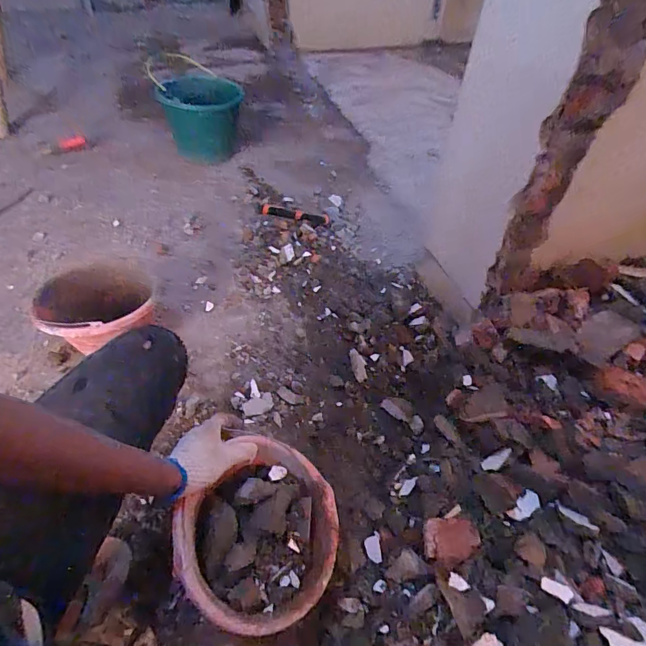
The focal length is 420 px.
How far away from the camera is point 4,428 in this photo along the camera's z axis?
17.08 inches

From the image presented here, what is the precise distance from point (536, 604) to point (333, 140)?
145.8 centimetres

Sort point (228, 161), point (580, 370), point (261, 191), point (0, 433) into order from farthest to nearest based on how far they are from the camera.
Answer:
point (228, 161) → point (261, 191) → point (580, 370) → point (0, 433)

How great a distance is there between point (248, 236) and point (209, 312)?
29.8cm

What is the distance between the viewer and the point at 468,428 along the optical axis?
77.6cm

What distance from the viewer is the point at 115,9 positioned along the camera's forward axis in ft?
5.504

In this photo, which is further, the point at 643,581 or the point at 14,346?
the point at 14,346

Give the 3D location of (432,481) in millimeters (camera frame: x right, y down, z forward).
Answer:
(200, 290, 770)

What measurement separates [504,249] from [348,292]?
0.407m

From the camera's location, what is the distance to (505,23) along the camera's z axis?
915 millimetres

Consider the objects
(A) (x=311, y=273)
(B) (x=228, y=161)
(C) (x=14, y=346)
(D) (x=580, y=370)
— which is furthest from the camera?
(B) (x=228, y=161)

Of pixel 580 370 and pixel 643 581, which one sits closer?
pixel 643 581

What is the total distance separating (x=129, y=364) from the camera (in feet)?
1.983

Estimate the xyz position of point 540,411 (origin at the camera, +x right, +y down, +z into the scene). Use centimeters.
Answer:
(39.3, 16.0, 75.7)

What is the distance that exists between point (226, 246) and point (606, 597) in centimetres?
110.3

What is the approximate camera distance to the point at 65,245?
1.159 metres

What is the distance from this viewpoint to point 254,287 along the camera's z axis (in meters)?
1.125

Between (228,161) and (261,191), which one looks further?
(228,161)

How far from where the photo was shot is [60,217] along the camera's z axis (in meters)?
1.221

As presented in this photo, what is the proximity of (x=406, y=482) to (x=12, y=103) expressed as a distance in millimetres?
1930

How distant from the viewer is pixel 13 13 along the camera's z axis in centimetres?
160.5

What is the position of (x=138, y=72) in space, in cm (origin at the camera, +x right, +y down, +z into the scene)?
(-66.2, -89.9, 150.6)

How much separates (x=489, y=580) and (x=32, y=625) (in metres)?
0.595
